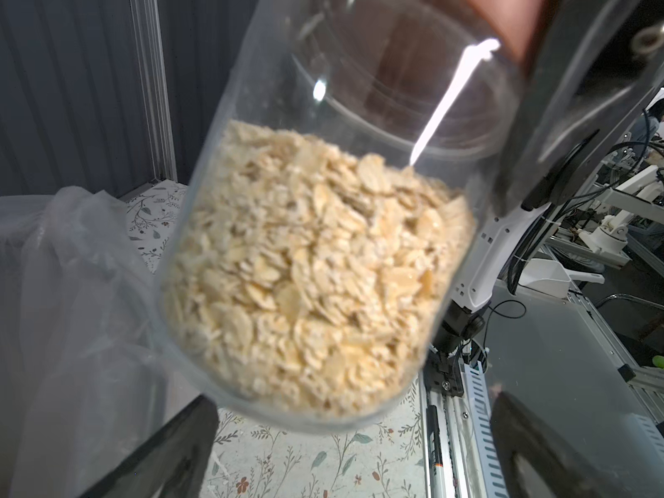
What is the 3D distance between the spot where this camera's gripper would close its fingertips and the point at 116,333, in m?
0.109

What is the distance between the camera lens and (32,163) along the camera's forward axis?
52.1 centimetres

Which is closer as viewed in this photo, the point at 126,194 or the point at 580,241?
the point at 126,194

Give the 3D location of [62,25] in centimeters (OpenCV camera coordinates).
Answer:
(-44.5, -34.9, 50.0)

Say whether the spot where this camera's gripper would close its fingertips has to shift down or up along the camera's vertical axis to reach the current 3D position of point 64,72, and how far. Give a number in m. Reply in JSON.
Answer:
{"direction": "up", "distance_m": 0.339}

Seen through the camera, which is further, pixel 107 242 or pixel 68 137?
pixel 68 137

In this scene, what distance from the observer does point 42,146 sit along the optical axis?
0.525m

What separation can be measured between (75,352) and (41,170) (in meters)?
0.601

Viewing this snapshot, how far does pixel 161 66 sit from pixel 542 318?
110.5 centimetres

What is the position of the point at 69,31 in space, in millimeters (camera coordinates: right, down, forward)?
(-444, -347, 510)

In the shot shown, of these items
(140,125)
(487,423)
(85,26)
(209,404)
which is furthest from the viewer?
(140,125)

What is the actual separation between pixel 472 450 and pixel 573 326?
530 mm

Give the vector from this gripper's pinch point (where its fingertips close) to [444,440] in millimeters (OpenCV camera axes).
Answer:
(170, 229, 327)

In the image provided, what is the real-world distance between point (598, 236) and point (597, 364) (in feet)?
2.256

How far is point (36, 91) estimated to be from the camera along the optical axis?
494 millimetres

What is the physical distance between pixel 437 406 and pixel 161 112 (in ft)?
2.823

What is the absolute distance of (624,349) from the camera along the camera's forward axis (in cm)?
67.8

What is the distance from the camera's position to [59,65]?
0.513 m

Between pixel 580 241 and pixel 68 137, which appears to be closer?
pixel 68 137

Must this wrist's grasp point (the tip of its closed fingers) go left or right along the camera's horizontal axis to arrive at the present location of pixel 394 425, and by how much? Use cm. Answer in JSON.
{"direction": "right", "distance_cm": 9.0}

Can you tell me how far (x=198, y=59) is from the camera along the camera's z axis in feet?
2.160

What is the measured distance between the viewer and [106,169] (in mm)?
656

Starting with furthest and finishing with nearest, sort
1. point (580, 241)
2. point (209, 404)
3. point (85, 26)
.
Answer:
point (580, 241) → point (85, 26) → point (209, 404)

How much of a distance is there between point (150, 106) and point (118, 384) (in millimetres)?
776

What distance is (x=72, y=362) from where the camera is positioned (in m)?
0.126

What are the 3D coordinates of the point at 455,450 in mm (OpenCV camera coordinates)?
(191, 289, 414)

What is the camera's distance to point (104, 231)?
0.530 ft
